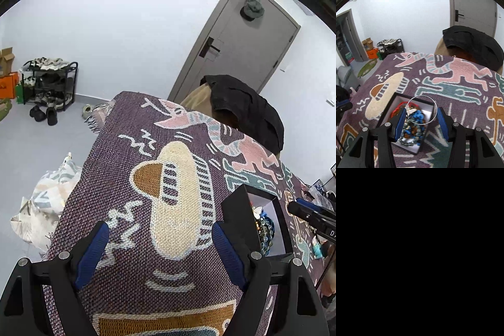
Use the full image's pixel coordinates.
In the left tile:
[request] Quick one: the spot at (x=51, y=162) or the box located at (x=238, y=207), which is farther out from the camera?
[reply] the spot at (x=51, y=162)
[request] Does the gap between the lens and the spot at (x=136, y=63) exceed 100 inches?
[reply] nope
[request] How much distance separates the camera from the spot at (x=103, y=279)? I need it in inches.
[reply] about 4.7 inches
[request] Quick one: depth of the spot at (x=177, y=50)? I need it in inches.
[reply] about 47.3 inches
